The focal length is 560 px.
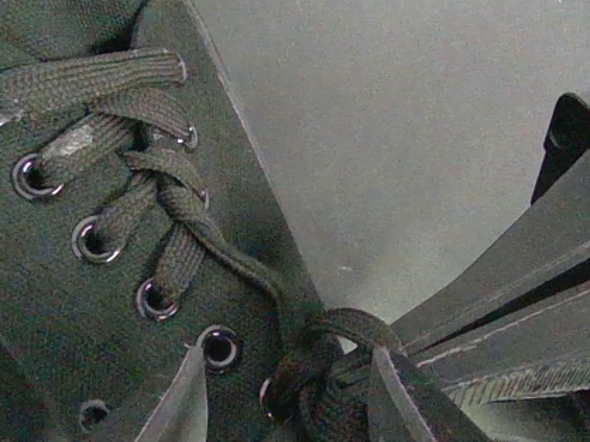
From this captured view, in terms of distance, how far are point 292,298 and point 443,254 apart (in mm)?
148

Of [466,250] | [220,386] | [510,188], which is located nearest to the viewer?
[220,386]

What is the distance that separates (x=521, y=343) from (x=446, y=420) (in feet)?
0.122

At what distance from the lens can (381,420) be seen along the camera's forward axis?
0.304ft

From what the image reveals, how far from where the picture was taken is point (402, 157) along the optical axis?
24.6cm

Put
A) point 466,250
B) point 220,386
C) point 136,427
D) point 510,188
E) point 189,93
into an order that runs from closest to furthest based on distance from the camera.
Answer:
point 136,427
point 220,386
point 189,93
point 466,250
point 510,188

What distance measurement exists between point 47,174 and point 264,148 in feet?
0.334

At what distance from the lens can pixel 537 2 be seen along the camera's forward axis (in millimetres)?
380

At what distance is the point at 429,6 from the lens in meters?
0.288

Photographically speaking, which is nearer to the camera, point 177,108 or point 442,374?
point 442,374

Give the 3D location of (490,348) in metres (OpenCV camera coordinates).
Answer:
(0.035, 0.023, 0.102)

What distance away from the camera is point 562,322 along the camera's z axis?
0.327ft

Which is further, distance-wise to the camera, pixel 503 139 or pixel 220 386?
pixel 503 139

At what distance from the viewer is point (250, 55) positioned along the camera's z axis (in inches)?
7.93

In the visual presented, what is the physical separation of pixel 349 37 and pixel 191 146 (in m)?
0.135

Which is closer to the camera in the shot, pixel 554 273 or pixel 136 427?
pixel 136 427

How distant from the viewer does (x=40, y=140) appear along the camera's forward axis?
0.104 metres

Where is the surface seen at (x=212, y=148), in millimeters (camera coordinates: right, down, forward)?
(-21, -18, 139)

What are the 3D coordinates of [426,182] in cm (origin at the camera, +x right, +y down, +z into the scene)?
(6.0, -1.8, 25.3)

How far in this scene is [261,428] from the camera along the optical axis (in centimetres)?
10.8

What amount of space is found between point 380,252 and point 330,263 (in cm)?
2.8

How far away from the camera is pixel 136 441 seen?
0.209 feet

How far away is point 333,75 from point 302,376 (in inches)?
5.95
